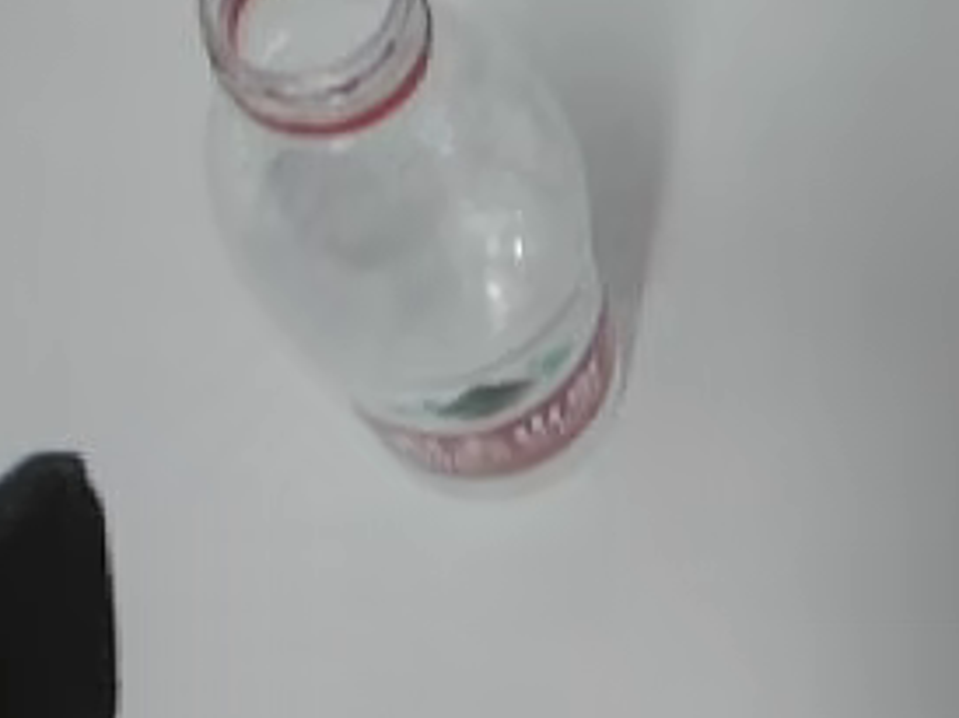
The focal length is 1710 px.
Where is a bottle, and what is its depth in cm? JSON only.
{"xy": [414, 215], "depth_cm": 28.8}
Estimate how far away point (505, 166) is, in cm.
29.7
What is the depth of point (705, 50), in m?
0.467
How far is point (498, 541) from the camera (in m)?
0.427
